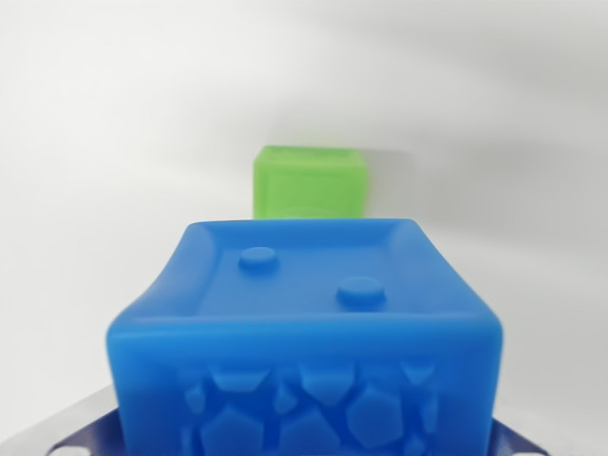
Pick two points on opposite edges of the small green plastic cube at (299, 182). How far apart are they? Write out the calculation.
True size: about 5.4 cm
Opposite edges: (254, 182), (366, 182)
Size in the image = 366 - 254 = 112 px
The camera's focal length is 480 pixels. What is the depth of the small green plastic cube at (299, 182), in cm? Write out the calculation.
Depth = focal length * true size / size in the image = 480 * 5.4 / 112 = 23.1 cm
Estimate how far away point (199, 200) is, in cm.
28.4
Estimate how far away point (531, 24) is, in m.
0.257
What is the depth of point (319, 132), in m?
0.273
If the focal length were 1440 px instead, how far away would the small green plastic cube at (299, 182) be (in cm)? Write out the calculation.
Depth = focal length * true size / size in the image = 1440 * 5.4 / 112 = 69.4 cm
